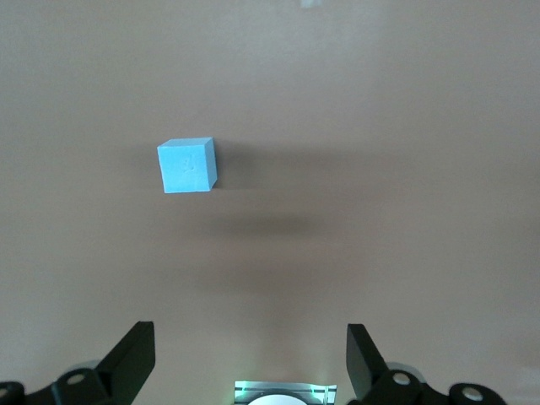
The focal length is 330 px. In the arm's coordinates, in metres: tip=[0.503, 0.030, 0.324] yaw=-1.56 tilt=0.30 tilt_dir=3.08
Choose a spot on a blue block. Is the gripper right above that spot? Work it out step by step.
Blue block: pixel (186, 159)
Spot straight below the gripper: (269, 166)
Offset right in the picture ≈ -0.101 m
Offset up in the picture ≈ 0.022 m
Picture right, in the arm's axes = (cos(yaw), sin(yaw)) = (cos(-1.56), sin(-1.56)) = (0.011, -1.000)
Picture up, in the arm's axes = (-sin(yaw), cos(yaw)) = (1.000, 0.011)
Move = offset right * picture right + offset up * picture up = -0.101 * (0.011, -1.000) + 0.022 * (1.000, 0.011) = (0.021, 0.101) m
Target = tip + move = (0.503, 0.030) + (0.021, 0.101) = (0.524, 0.131) m
Length of the move = sqrt(0.021^2 + 0.101^2) = 0.103 m
Lined up (within 0.02 m)? 0.103 >= 0.02, so no
